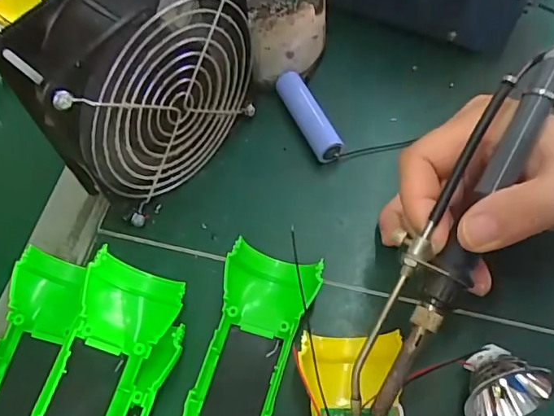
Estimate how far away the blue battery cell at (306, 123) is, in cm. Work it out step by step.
Edges: (282, 73), (335, 160)
Physical size ≈ 6.6 cm
Size in pixels = √((335 - 282)² + (160 - 73)²) = 102 px
Focal length ≈ 490 px
Distance = focal length × physical size / size in pixels = 490 × 6.6 / 102 = 31.7 cm
